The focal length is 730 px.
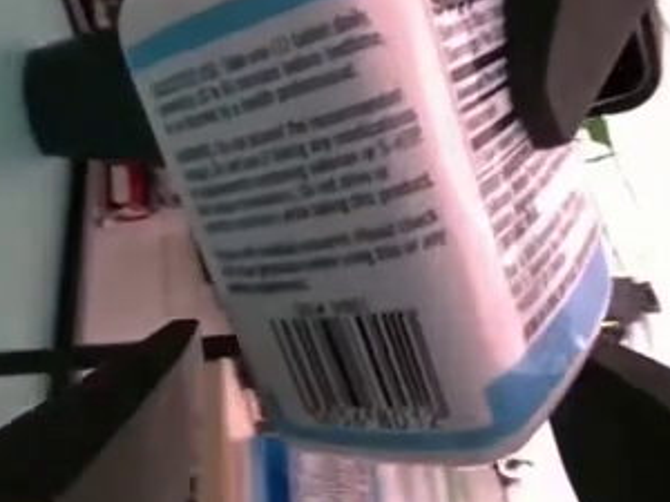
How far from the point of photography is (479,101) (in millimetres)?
88

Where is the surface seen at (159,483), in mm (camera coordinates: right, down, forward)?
(-20, 27, 83)

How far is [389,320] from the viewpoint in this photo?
0.091 m

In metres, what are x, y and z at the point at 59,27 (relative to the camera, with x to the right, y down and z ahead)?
(-0.227, -0.183, 0.574)

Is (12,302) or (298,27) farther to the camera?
(12,302)

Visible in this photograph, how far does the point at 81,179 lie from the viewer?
1.961 feet

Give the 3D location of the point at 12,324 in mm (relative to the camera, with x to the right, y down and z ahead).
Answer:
(-203, 46, 446)

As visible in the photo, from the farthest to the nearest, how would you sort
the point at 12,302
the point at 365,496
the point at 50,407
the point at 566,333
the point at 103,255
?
1. the point at 103,255
2. the point at 12,302
3. the point at 365,496
4. the point at 566,333
5. the point at 50,407

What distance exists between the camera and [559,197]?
9.9 cm

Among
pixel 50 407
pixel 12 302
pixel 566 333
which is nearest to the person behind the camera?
pixel 50 407

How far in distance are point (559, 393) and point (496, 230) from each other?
2.4cm

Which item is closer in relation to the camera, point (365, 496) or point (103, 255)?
point (365, 496)

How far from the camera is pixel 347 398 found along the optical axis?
3.88 inches

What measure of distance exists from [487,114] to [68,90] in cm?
46.9

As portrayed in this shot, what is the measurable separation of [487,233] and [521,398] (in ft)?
0.070

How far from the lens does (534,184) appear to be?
0.095 metres

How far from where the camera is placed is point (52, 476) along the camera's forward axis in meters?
0.060

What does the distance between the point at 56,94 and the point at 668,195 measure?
3190 mm

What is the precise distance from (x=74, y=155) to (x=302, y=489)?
0.329 meters

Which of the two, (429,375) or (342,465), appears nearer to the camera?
(429,375)

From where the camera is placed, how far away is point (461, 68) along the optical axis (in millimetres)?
86

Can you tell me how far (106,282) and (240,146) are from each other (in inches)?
20.77

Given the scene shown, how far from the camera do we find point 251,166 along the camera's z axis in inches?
3.57
